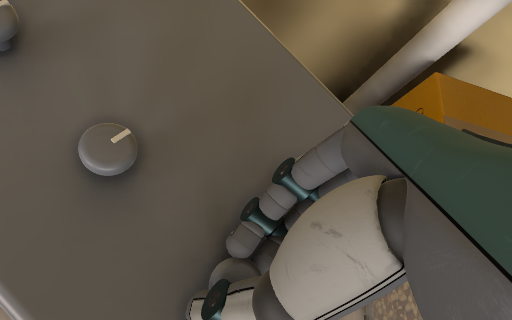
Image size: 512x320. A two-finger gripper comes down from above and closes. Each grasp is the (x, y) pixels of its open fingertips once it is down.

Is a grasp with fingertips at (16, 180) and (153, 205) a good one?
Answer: No

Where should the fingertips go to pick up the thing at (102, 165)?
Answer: [[57, 165], [158, 153]]

